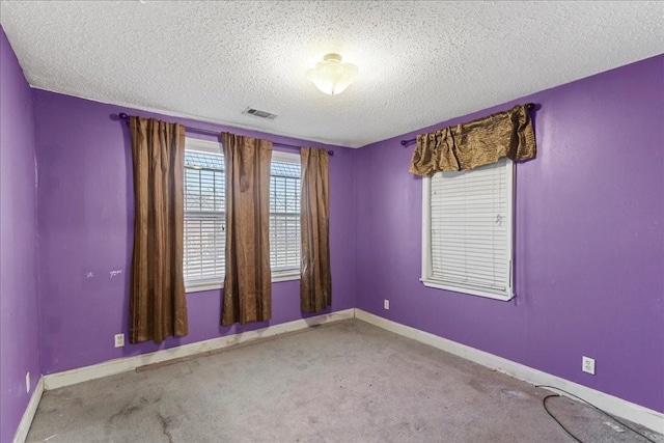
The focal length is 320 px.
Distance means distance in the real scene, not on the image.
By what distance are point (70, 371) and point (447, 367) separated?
3198mm

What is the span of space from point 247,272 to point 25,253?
1.78 metres

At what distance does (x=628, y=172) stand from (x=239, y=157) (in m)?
3.27

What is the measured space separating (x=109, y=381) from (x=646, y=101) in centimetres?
447

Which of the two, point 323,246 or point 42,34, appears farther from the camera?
point 323,246

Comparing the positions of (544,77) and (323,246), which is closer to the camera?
(544,77)

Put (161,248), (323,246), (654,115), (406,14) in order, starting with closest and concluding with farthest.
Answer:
(406,14) → (654,115) → (161,248) → (323,246)

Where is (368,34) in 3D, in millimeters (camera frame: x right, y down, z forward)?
(207, -1051, 1814)

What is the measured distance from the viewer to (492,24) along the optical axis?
1.73m

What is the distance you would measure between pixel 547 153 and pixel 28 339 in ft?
13.3

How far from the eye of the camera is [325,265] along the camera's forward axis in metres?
4.12

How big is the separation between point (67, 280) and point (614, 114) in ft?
14.2

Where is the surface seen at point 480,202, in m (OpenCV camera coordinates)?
(1.43, -0.18, 3.09)

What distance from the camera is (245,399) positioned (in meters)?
2.41

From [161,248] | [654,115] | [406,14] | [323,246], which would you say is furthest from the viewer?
[323,246]

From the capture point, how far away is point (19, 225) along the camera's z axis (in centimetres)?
203

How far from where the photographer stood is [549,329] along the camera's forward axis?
255 cm

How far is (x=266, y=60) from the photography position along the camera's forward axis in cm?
212

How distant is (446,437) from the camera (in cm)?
198

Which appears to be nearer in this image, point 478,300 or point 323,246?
point 478,300

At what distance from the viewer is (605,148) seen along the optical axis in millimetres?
2277

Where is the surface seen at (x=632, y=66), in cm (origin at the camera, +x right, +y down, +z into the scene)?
(200, -103, 215)

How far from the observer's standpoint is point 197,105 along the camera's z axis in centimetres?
292
